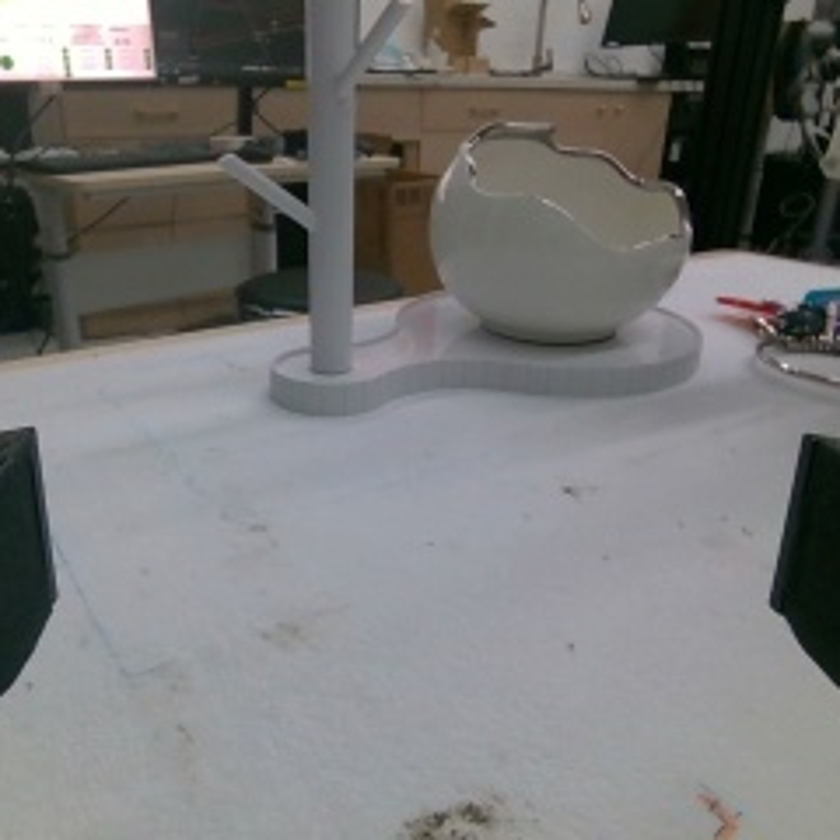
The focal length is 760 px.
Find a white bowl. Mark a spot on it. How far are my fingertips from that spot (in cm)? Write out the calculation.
Where the fingertips would meet: at (401, 470), depth ≈ 11.4 cm
White bowl: at (561, 236), depth ≈ 35.5 cm
Ahead = object depth − fingertip depth = 35.5 − 11.4 = 24.1 cm
Right of the fingertips ≈ 9.6 cm
Down from the fingertips ≈ -9.4 cm
Straight-line distance = √(ahead² + right² + down²) = √(24.1² + 9.6² + (-9.4)²) = 27.6 cm
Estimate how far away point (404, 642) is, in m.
0.206
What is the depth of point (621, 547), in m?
0.249
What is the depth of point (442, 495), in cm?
28.1
